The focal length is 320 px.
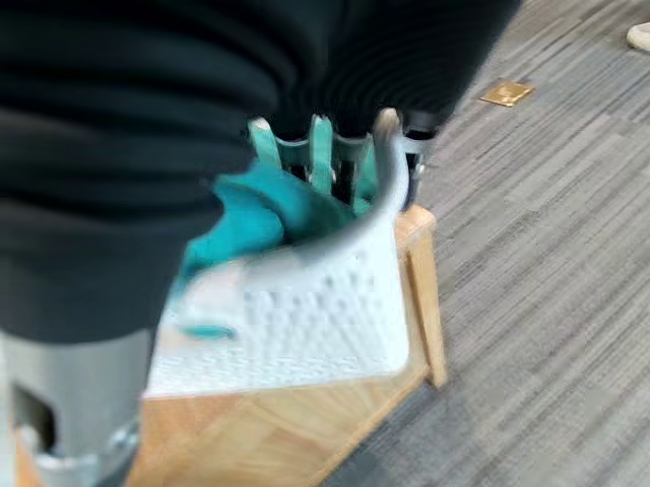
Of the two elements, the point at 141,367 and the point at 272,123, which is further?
the point at 272,123

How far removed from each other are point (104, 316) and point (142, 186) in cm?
2.6

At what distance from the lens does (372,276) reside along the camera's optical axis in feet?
0.439

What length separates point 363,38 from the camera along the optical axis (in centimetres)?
7.2

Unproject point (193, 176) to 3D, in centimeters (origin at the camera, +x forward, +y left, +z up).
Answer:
(5.9, 2.1, 1.5)

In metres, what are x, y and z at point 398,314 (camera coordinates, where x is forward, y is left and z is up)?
(0.159, -0.044, -0.027)

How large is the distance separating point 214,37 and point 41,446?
3.64 inches

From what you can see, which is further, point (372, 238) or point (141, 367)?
point (372, 238)

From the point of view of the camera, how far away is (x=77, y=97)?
0.046 metres

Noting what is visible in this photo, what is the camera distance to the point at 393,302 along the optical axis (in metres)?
0.150

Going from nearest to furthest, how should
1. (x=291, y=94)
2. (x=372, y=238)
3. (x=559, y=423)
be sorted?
1. (x=291, y=94)
2. (x=372, y=238)
3. (x=559, y=423)

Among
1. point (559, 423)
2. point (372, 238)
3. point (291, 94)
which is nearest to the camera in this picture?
point (291, 94)

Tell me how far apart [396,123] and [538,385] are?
0.738 metres

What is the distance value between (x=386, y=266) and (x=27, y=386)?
11.7cm

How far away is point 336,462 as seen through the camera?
59.6 centimetres

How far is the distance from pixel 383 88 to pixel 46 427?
11.2cm

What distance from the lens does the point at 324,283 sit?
130 mm

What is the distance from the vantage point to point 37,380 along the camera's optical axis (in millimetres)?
61

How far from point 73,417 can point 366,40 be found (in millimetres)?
102

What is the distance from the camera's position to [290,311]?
0.452 feet

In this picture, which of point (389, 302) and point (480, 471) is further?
point (480, 471)

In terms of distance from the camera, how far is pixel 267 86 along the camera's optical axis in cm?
6.1

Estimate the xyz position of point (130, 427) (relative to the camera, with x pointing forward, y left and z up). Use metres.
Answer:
(0.082, 0.046, -0.043)
